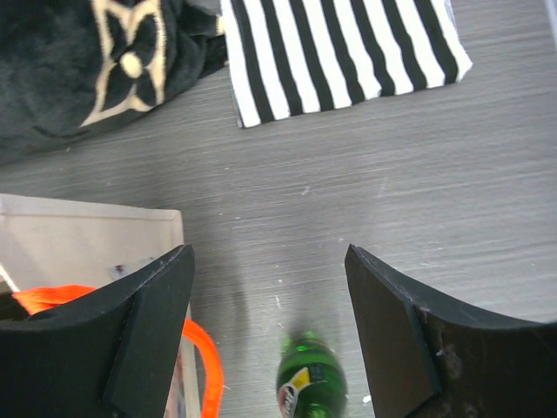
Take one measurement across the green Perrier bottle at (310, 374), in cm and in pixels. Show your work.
Actual size ~ 6.0 cm
Endpoints: (278, 374), (344, 374)
Apparent size = 344 - 278 = 66 px
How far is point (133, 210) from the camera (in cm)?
34.7
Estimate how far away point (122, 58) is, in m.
0.344
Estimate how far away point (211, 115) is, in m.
0.437
